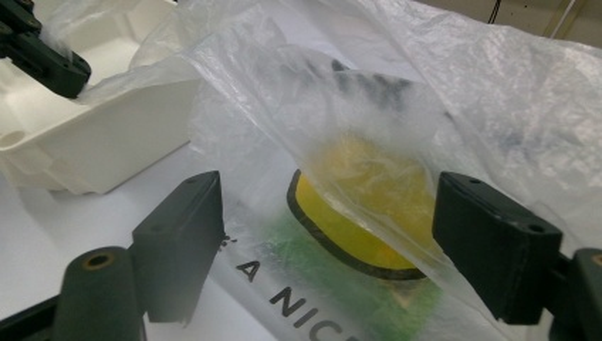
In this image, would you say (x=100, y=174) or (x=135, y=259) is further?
(x=100, y=174)

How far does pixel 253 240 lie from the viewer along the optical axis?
220mm

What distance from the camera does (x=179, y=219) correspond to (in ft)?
0.227

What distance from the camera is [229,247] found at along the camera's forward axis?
21.7 cm

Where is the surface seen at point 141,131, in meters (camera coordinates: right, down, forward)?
(-0.128, -0.031, 0.248)

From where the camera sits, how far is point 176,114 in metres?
0.263

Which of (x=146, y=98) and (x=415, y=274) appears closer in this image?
(x=415, y=274)

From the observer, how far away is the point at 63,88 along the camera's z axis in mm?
202

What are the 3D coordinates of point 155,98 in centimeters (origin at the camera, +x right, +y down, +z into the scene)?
(-11.3, -5.6, 24.0)

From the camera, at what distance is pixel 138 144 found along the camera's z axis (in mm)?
252

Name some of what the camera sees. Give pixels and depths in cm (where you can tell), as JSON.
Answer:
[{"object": "bag", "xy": [462, 93]}, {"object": "bin", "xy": [92, 142], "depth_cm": 22.5}]

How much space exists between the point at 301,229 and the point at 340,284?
0.047 m

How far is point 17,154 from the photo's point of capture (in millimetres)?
194

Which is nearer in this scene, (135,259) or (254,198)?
(135,259)

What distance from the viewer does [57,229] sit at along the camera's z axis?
240 mm

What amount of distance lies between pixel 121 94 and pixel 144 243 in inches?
7.67

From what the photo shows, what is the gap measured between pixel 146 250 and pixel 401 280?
167 millimetres

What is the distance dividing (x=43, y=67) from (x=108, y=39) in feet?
0.910
